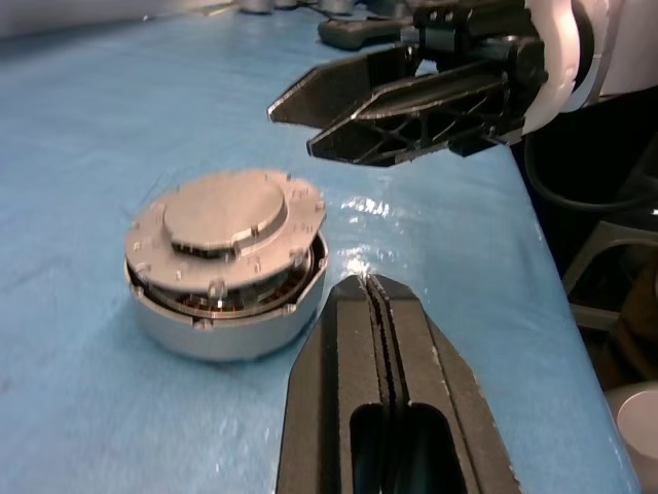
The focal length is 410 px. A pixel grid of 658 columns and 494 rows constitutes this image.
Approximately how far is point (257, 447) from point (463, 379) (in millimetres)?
111

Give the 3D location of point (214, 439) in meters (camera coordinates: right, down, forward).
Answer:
(-0.042, 0.071, 0.152)

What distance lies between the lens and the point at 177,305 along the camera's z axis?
0.541 feet

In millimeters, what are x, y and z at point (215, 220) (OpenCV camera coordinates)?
(-49, -14, 177)

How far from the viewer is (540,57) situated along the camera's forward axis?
0.477ft

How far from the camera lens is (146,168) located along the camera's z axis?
0.311 meters

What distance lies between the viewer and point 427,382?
0.064 m

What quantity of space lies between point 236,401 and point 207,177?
0.109 metres

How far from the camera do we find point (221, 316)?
0.164m

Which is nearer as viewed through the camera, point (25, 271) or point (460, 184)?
point (25, 271)

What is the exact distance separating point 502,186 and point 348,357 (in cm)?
32.6

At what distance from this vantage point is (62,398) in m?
0.158

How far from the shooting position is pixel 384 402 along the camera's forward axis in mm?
61

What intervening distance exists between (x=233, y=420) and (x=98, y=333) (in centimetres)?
7.9

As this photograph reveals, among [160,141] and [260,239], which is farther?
[160,141]

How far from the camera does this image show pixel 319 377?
6.6 centimetres

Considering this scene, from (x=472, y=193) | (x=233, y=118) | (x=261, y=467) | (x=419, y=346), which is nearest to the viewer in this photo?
(x=419, y=346)

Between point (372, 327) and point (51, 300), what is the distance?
0.191 metres

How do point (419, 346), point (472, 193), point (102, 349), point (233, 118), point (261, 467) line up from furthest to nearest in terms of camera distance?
point (233, 118) > point (472, 193) > point (102, 349) > point (261, 467) > point (419, 346)

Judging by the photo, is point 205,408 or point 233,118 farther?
point 233,118

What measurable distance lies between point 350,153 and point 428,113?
29 millimetres

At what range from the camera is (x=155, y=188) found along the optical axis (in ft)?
0.947

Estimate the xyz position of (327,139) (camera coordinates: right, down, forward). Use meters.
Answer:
(0.000, -0.038, 0.134)
